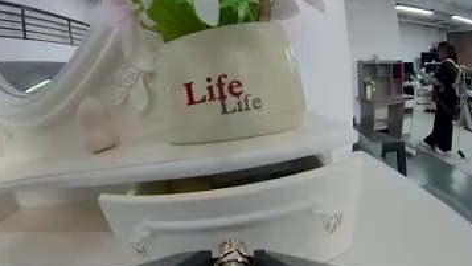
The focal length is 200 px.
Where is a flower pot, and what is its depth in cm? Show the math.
Position in the image: (229, 84)
Edges: (219, 28), (236, 138)
Size in the image = sqrt((236 - 219)**2 + (138 - 28)**2) = 111 px
True size ~ 7.2 cm
Depth = focal length * true size / size in the image = 200 * 7.2 / 111 = 13.0 cm
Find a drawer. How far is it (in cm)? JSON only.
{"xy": [302, 215], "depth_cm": 11.8}
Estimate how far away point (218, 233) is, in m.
0.115
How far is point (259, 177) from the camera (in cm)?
13.8
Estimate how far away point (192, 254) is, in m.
0.099
